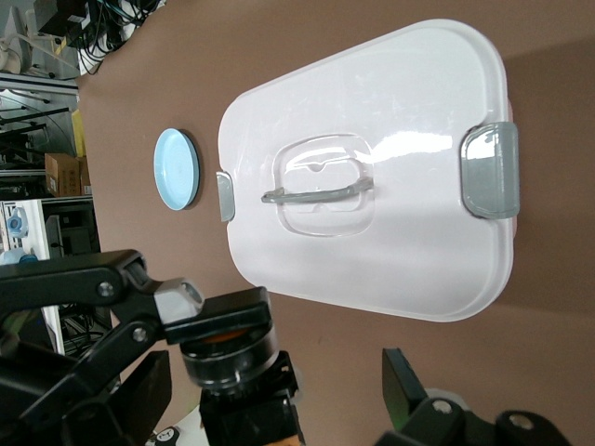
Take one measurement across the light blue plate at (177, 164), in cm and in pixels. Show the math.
Physical size ≈ 18.1 cm
Edges: (176, 130), (176, 209)
Size in the image = 209 - 130 = 79 px
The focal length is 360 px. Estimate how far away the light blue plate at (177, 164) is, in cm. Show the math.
Distance from the camera = focal length · physical size / size in the image = 360 · 18.1 / 79 = 82.5 cm
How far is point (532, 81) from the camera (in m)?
0.351
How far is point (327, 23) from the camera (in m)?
0.505
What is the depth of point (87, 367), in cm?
11.5
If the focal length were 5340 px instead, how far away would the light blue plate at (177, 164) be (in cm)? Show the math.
Distance from the camera = focal length · physical size / size in the image = 5340 · 18.1 / 79 = 1223.5 cm
